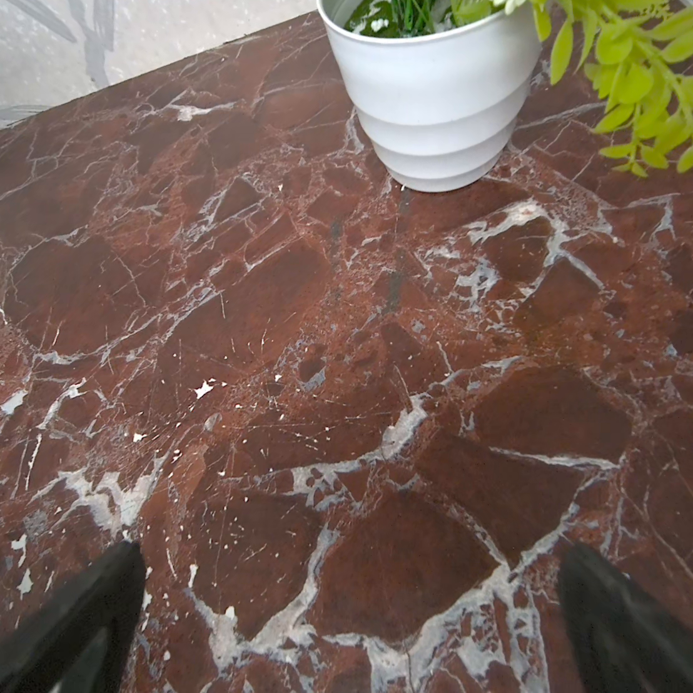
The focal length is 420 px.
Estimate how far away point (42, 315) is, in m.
0.35
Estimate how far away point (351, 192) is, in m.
0.33
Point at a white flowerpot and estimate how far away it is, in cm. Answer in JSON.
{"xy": [437, 92], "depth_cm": 22.0}
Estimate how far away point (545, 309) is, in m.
0.24
